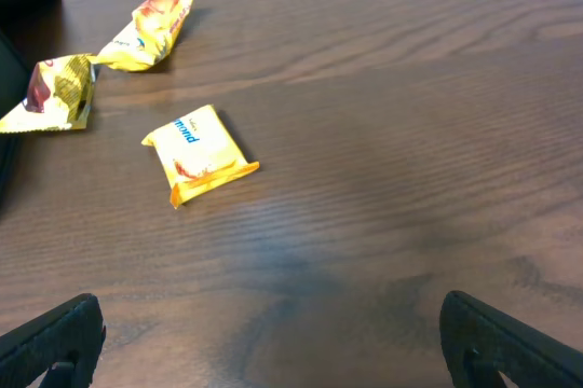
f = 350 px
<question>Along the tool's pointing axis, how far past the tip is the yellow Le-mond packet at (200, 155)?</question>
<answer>14.6 centimeters</answer>
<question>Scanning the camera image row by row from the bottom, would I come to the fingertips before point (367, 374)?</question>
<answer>no</answer>
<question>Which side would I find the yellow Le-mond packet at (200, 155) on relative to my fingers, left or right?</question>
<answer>left</answer>
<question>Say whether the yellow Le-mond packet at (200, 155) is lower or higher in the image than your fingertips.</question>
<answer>higher</answer>
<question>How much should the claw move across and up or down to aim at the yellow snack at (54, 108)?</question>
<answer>left 15.9 centimeters, up 2.1 centimeters</answer>
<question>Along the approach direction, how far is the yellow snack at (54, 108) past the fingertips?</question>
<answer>19.0 centimeters</answer>
